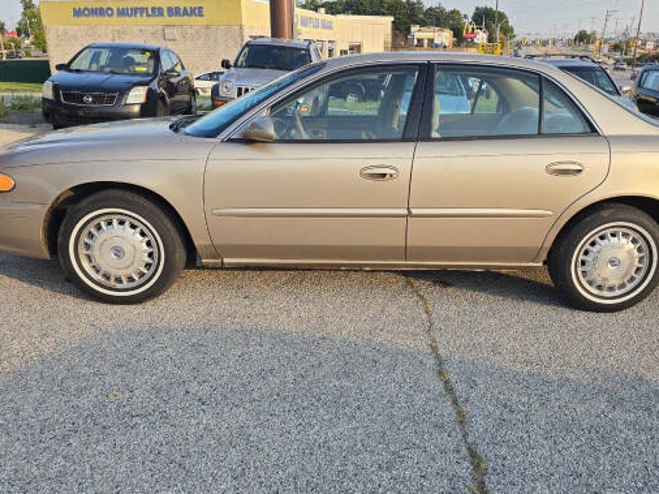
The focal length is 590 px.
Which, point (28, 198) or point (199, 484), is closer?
point (199, 484)

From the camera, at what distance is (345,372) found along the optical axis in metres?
3.14

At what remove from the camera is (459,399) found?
2885 mm

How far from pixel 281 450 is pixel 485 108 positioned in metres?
2.50

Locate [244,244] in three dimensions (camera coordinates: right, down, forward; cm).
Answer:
(-55, -2, 389)

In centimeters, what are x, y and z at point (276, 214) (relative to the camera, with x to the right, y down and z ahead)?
(-33, -21, 378)

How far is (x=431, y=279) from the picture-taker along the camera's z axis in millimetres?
4450

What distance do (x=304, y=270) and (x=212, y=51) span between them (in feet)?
116

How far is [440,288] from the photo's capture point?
14.0 ft

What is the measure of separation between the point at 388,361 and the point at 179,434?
1.17m

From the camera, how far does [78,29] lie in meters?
38.4

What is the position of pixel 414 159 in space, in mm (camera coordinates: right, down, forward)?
(531, -542, 3660)

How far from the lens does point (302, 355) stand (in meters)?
3.31

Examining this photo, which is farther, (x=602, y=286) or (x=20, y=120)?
(x=20, y=120)

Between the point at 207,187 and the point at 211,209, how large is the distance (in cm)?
14

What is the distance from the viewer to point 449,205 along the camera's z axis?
12.1ft

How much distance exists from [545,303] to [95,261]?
303 centimetres

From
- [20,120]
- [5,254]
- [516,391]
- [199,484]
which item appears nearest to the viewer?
[199,484]

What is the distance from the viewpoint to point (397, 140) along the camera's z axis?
3.74 metres

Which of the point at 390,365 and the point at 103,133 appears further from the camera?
the point at 103,133

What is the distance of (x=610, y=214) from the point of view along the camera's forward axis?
12.2 feet

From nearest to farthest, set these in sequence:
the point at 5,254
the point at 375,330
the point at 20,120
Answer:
the point at 375,330, the point at 5,254, the point at 20,120

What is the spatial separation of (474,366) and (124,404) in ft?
5.89
